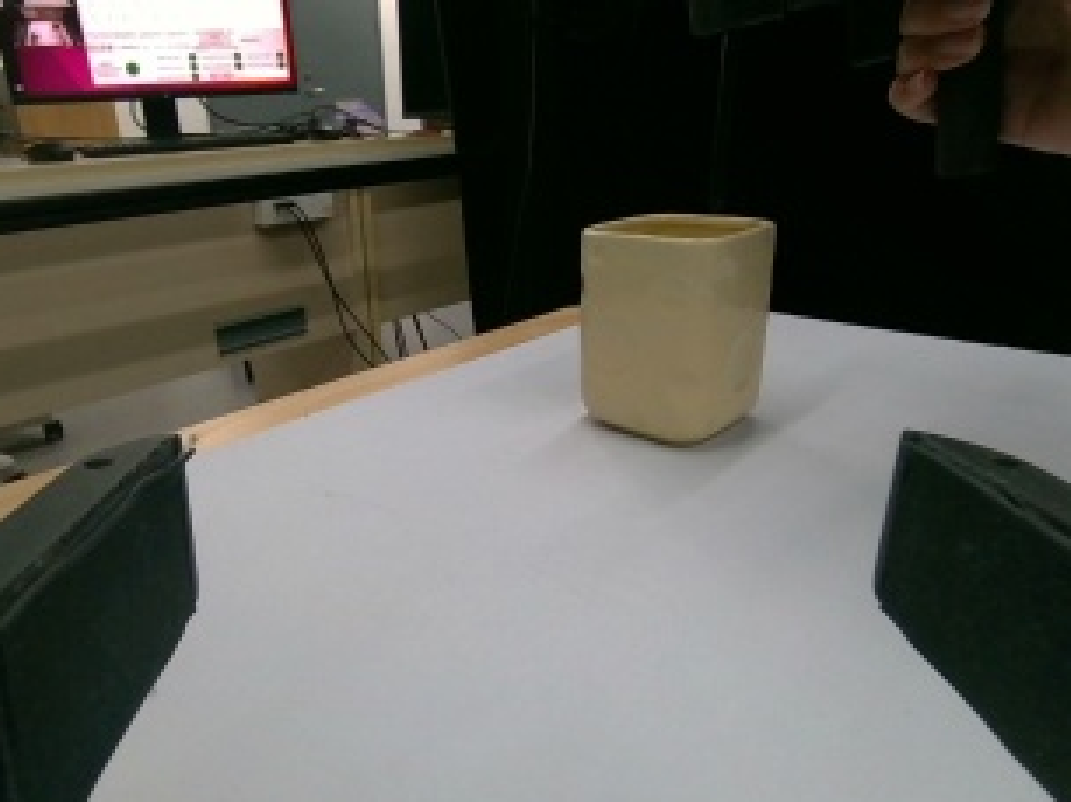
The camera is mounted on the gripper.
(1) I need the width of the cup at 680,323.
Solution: I'd say 0.094 m.
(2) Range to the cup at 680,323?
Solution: Its depth is about 0.375 m.
